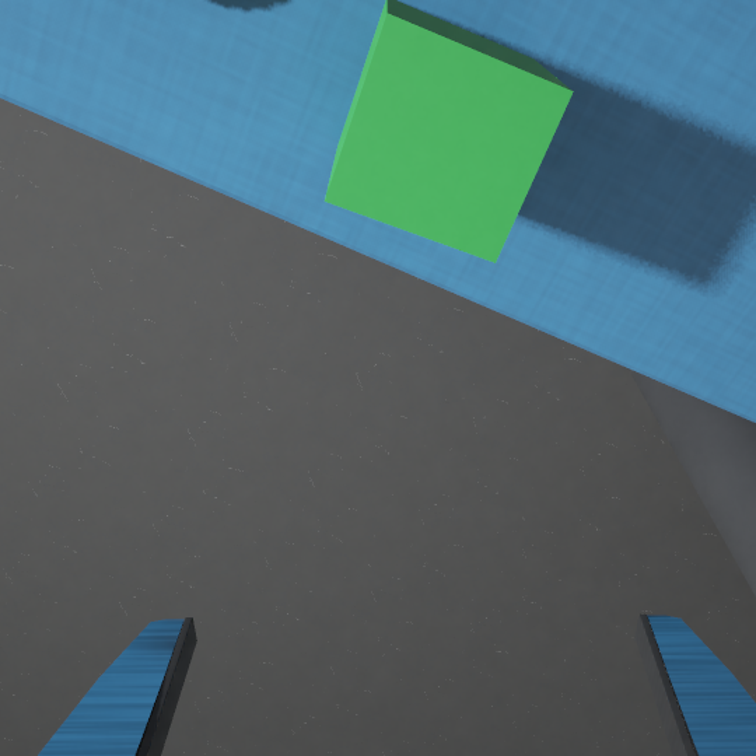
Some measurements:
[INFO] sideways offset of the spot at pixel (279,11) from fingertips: Left by 0.04 metres.
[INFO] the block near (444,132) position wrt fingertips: Right by 0.01 metres; up by 0.04 metres; forward by 0.11 metres.
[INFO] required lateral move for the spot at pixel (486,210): Right.
